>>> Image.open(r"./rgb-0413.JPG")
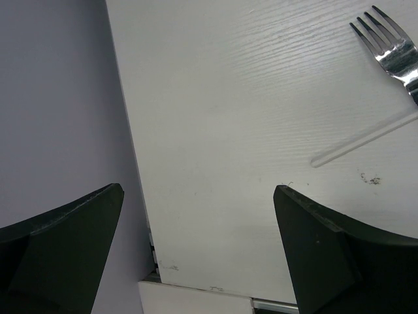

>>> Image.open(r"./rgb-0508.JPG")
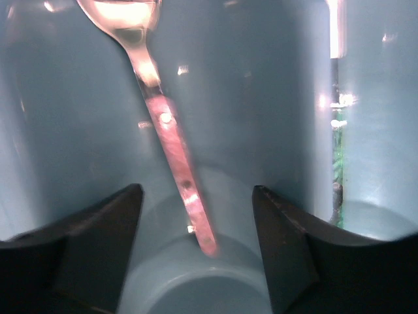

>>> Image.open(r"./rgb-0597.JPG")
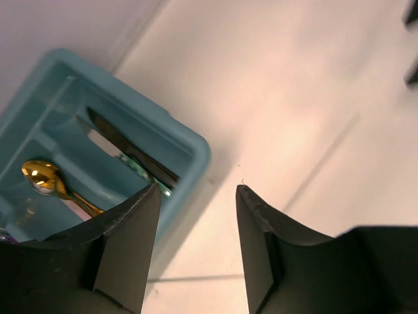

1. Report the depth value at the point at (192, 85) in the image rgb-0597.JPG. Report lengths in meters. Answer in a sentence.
The depth is 0.430 meters.
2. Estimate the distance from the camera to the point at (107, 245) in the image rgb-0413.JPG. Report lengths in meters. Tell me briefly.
0.130 meters from the camera.
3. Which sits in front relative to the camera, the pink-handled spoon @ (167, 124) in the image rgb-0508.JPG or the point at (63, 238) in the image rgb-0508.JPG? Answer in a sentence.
The nearer one is the point at (63, 238) in the image rgb-0508.JPG.
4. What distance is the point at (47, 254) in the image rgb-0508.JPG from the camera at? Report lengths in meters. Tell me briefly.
0.062 meters or so.
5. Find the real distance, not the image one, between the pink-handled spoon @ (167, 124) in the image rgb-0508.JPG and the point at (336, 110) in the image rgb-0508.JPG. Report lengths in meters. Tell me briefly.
About 0.111 meters, straight-line.
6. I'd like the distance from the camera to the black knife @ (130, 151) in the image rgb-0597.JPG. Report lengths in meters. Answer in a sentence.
It's about 0.414 meters away.
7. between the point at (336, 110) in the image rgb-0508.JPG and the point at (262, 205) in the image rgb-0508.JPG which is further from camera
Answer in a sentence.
That's the point at (336, 110) in the image rgb-0508.JPG.
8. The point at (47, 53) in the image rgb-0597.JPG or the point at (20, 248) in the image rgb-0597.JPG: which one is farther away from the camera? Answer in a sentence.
The point at (47, 53) in the image rgb-0597.JPG is deeper.
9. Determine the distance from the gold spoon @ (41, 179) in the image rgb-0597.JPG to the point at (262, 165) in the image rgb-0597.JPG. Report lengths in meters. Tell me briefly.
Roughly 0.354 meters.
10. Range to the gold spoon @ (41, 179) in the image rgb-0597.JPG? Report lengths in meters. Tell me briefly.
Close to 0.408 meters.
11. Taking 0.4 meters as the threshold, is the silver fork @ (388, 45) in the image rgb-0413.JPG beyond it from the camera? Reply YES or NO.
NO
